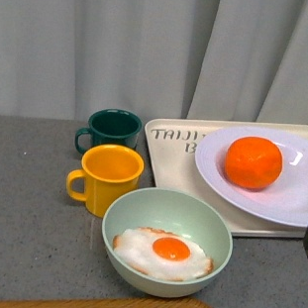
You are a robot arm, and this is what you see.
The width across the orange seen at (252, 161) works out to 8cm.
